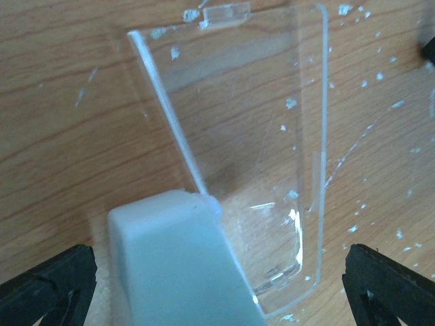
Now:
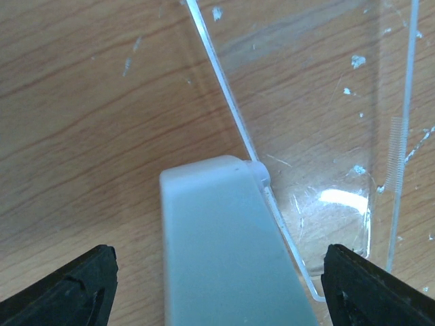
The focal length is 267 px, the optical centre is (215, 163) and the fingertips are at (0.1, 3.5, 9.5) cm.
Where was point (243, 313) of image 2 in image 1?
out of view
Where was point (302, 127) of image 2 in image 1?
[248, 158]
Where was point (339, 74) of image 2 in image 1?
[277, 113]
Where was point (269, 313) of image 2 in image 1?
out of view
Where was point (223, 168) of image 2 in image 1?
[182, 206]
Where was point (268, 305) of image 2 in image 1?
out of view
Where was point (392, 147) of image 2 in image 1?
[314, 176]
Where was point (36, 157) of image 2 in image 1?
out of view
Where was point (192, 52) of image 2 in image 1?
[148, 87]
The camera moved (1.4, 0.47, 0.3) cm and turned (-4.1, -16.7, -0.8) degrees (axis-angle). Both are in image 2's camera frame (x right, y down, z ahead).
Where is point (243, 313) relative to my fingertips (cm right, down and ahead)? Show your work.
Same point in image 1: out of view, so can't triangulate
Depth by eye ≈ 7.5 cm
Right of the camera = (x - centre x) * depth / focal length = (243 - 215) * 7.5 / 267 = 0.8 cm
Down from the camera = (y - centre y) * depth / focal length = (313 - 163) * 7.5 / 267 = 4.2 cm
Offset = (right, down, depth) - fingertips = (0.8, 4.2, 7.5) - (0.1, 3.5, 9.5) = (0.7, 0.7, -2.0) cm
If I closed now, would that point be between the fingertips? yes
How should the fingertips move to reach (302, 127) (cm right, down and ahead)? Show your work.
Same point in image 1: (248, 158)
Lens distortion: small
Without the rotation = (248, 158) rotated by (4.1, 16.7, 0.8) degrees = (333, 139)
Parallax in x = 333 - 302 = 31 px
Pixels from centre = 333 - 215 = 118 px
Depth = (focal length * move right - pixels from centre * move ahead) / parallax = (267 * 1.4 - 118 * 0.3) / 31 = (373.8 - 35.4) / 31 = 338.4 / 31 = 10.9 cm
Right of the camera = (x - centre x) * depth / focal length = (302 - 215) * 10.9 / 267 = 3.6 cm
Down from the camera = (y - centre y) * depth / focal length = (127 - 163) * 10.9 / 267 = -1.5 cm
Offset = (right, down, depth) - fingertips = (3.6, -1.5, 10.9) - (0.1, 3.5, 9.5) = (3.5, -5.0, 1.4) cm
If I closed now, would that point be between the fingertips? no
